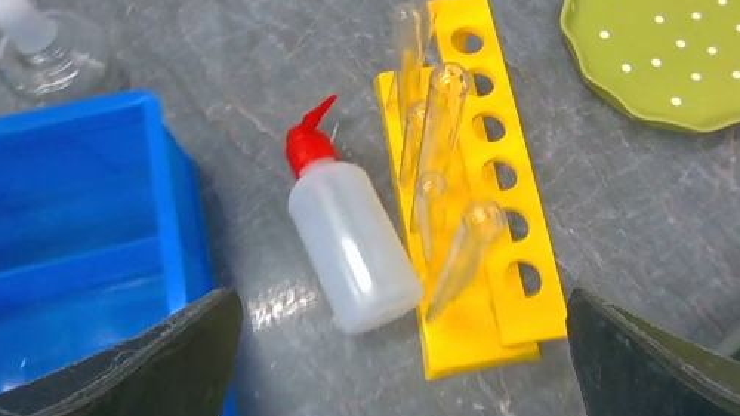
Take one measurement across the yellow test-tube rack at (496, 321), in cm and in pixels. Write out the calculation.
True size ≈ 24.2 cm
Opposite edges: (436, 1), (499, 363)
Apparent size = √((499 − 436)² + (363 − 1)²) = 367 px
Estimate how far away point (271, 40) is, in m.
0.47
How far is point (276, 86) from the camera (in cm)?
46.1
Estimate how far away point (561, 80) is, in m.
0.47
